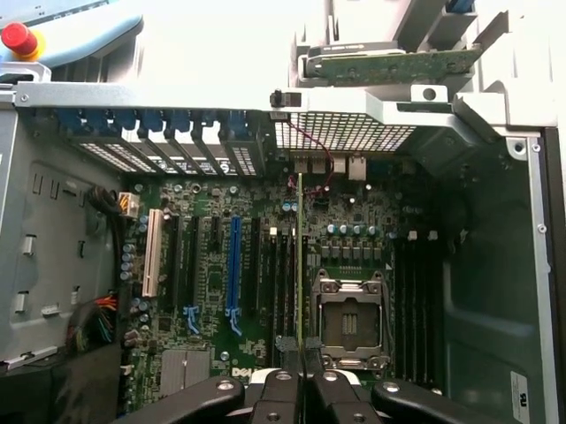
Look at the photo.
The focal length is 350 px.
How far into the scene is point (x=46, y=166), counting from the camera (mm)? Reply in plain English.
The range from the camera to point (x=46, y=166) is 250 mm.
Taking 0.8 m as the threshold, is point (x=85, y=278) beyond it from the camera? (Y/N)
N
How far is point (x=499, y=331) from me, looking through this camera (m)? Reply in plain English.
In this image, the depth of point (x=499, y=331) is roughly 0.251 m.
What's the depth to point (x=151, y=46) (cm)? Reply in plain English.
Point (x=151, y=46) is at a depth of 40.6 cm.
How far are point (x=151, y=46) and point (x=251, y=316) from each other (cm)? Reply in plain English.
The vector from point (x=151, y=46) to point (x=251, y=316) has a length of 33.0 cm.
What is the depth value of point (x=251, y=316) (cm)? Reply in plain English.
Point (x=251, y=316) sits 34.2 cm from the camera.
